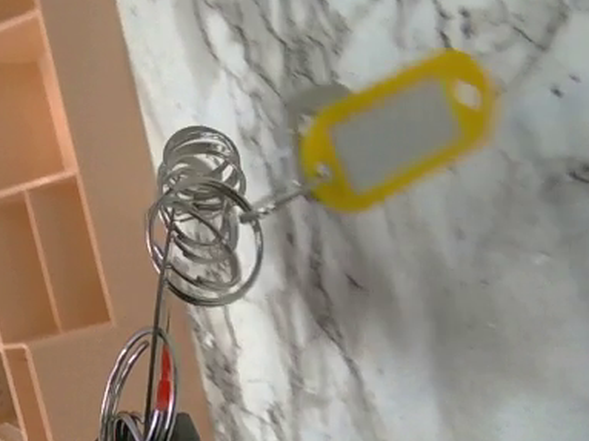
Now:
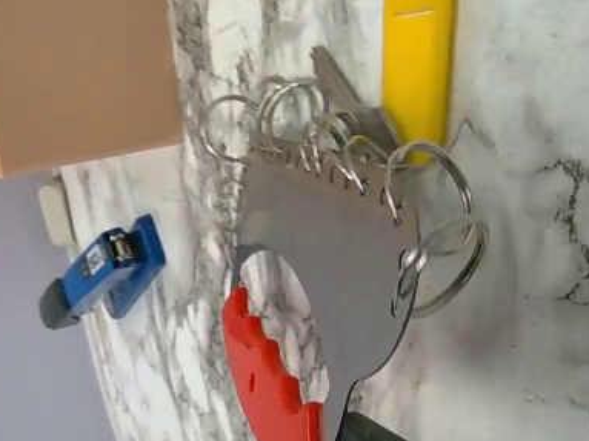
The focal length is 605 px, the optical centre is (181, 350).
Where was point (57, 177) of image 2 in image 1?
hidden
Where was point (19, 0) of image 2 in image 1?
[80, 365]
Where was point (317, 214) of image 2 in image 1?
out of view
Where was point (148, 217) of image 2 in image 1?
out of view
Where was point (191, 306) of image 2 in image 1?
out of view
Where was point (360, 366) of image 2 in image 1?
out of view
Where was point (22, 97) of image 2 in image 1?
[84, 438]
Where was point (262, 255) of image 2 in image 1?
out of view
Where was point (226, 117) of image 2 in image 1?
out of view
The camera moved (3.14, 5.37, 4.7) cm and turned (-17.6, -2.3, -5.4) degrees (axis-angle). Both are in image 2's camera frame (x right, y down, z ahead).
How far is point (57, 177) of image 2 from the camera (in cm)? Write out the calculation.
In image 1: hidden, so can't triangulate
Depth ≈ 56.1 cm
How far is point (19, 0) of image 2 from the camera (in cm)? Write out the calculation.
In image 1: (80, 365)
Lens distortion: small
Corrected for the turn = (80, 365) rotated by (17.6, 2.3, 5.4) degrees = (109, 166)
Shift in y = 166 - 0 = 166 px
Pixels from centre = 166 - 350 = -184 px
Depth = (focal length · move down - pixels from centre · move ahead) / shift = (605 · 5.37 - (-184) · 4.7) / 166 = (3248.85 - (-864.8)) / 166 = 4113.65 / 166 = 24.8 cm
